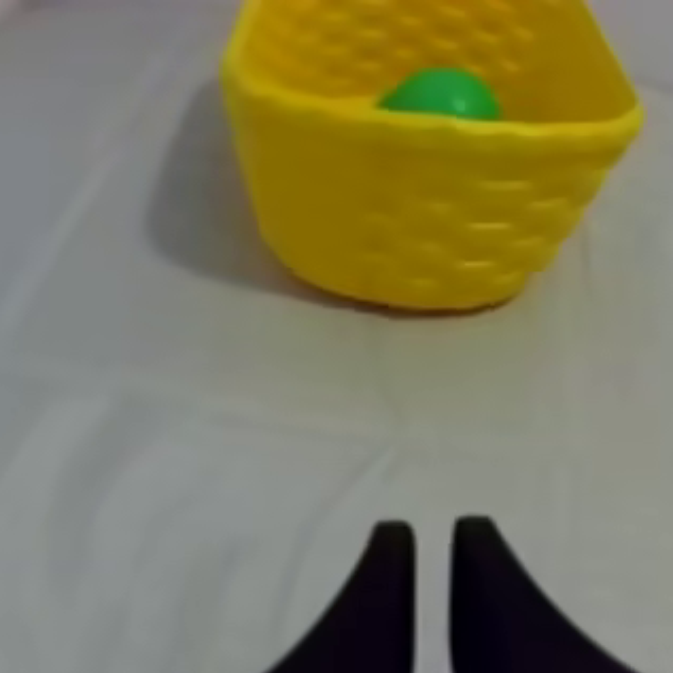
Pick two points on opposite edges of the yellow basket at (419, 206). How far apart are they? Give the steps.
Actual size: about 17.2 cm
Edges: (238, 154), (620, 154)
Apparent size = 620 - 238 = 382 px
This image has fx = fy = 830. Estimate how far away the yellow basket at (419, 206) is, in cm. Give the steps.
Distance from the camera = focal length * actual size / apparent size = 830 * 17.2 / 382 = 37.4 cm
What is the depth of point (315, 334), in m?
0.410
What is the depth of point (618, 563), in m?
0.334
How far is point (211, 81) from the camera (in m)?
0.585
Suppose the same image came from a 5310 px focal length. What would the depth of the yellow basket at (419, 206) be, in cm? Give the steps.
Distance from the camera = focal length * actual size / apparent size = 5310 * 17.2 / 382 = 239.1 cm
